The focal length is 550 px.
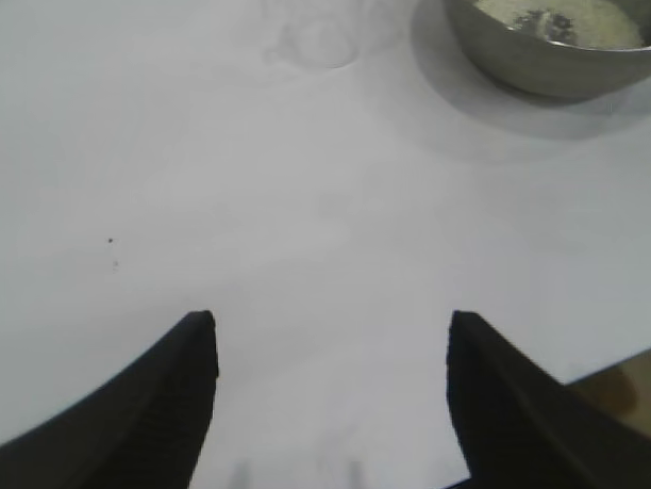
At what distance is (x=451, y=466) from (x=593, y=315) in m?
0.130

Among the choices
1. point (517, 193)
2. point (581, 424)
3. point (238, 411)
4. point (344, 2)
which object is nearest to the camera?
point (581, 424)

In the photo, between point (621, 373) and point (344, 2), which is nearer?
point (621, 373)

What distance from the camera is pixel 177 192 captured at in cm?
40.1

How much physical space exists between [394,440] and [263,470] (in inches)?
2.98

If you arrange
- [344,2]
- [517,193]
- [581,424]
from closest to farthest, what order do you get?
[581,424], [517,193], [344,2]

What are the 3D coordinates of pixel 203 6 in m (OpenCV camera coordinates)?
(-0.109, -0.212, 0.488)

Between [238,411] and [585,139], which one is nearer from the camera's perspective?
[238,411]

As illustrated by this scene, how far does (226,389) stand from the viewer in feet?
1.103

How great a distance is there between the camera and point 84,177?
41.1 cm

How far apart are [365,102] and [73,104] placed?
0.766ft

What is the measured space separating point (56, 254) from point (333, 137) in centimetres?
21.3

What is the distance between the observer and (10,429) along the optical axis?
0.331 meters

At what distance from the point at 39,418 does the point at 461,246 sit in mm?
282

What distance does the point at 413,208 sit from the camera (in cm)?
38.7

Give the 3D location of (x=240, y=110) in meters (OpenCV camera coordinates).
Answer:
(-0.067, -0.107, 0.434)

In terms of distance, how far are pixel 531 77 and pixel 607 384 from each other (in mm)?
205

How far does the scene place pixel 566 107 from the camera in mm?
422

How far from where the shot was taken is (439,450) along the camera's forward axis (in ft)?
1.036

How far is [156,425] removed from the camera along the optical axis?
0.289 ft

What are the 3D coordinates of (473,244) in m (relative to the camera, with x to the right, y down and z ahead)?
(0.101, 0.000, 0.373)

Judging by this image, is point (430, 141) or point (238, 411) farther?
point (430, 141)

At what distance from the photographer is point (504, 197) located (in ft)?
1.275
